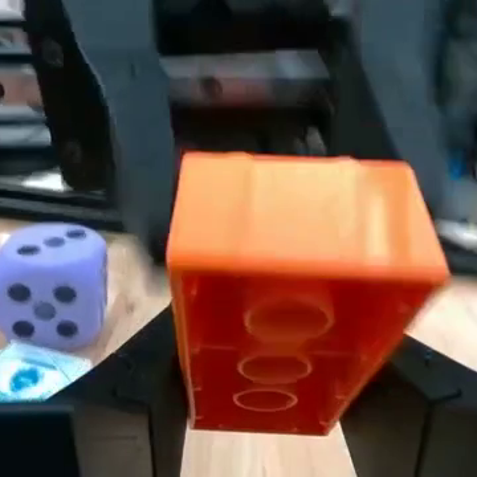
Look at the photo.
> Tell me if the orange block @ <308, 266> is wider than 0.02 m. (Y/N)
Y.
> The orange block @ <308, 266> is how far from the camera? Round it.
Looks like 0.05 m.
